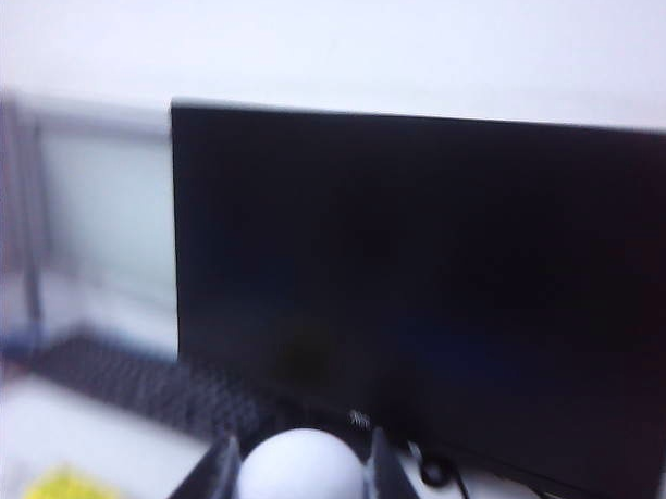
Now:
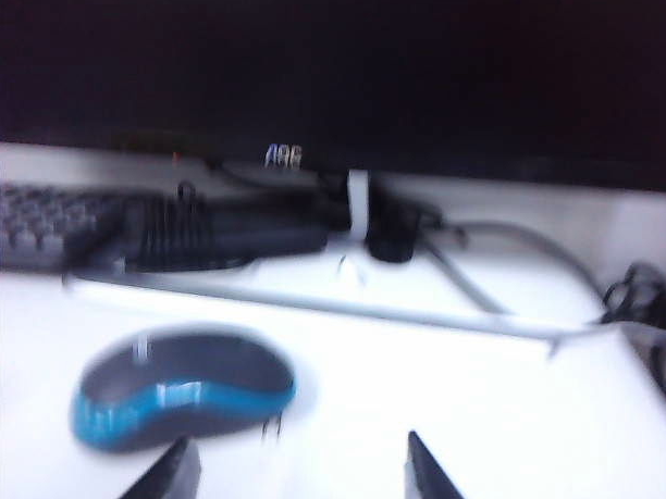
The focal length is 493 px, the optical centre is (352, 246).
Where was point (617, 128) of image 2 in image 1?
[561, 464]
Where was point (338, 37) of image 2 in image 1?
[394, 370]
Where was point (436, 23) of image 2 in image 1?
[448, 378]
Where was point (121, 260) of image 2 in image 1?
hidden
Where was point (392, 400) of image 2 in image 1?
out of view
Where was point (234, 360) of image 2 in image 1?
out of view
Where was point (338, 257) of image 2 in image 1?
hidden
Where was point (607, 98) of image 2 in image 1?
[553, 445]
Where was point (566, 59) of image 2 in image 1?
[525, 416]
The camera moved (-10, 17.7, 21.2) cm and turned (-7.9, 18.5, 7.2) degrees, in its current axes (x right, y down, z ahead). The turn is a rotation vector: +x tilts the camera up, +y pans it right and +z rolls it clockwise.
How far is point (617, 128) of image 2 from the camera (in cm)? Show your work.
Match in image 1: (561, 464)
Lens distortion: small
Corrected for the turn = (561, 464) rotated by (7.9, -18.5, -7.2) degrees = (404, 358)
Disparity in y = 358 − 128 = 230 px
Pixels from centre = 358 − 246 = 112 px
Depth = (focal length × move down − pixels from centre × move ahead) / disparity = (493 × 17.7 − 112 × 21.2) / 230 = (8726.1 − 2374.4) / 230 = 6351.7 / 230 = 27.6 cm
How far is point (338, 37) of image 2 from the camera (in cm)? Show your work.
Match in image 1: (394, 370)
Lens distortion: small
Corrected for the turn = (394, 370) rotated by (7.9, -18.5, -7.2) degrees = (245, 305)
Disparity in y = 305 − 37 = 268 px
Pixels from centre = 305 − 246 = 59 px
Depth = (focal length × move down − pixels from centre × move ahead) / disparity = (493 × 17.7 − 59 × 21.2) / 268 = (8726.1 − 1250.8) / 268 = 7475.3 / 268 = 27.9 cm
